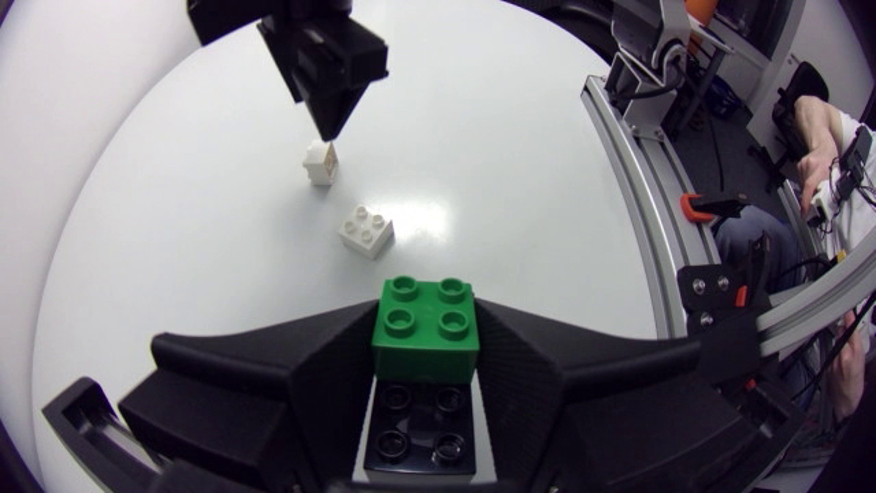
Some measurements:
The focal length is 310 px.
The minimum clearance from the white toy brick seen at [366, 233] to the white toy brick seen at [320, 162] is 2.0 inches.
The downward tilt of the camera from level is 63°.
